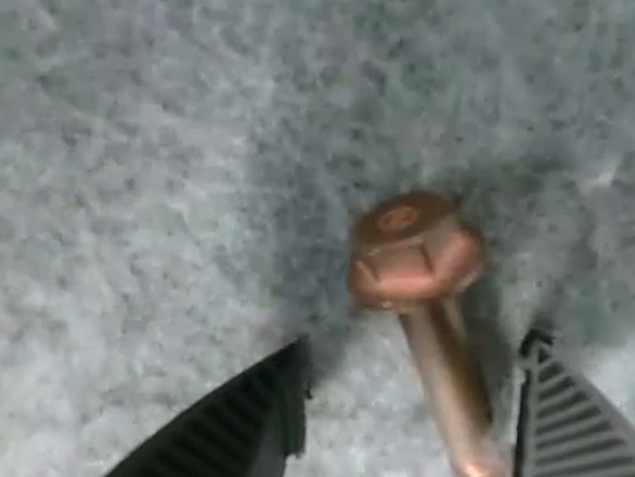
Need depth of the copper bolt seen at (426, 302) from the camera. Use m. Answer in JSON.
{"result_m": 0.102}

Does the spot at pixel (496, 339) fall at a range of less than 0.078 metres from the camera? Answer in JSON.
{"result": false}

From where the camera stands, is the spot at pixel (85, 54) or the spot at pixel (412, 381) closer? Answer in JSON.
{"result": "spot at pixel (85, 54)"}

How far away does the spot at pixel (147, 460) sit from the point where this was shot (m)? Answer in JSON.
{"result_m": 0.098}

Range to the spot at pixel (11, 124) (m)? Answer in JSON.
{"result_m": 0.101}

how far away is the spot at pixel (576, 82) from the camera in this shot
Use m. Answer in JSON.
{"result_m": 0.106}

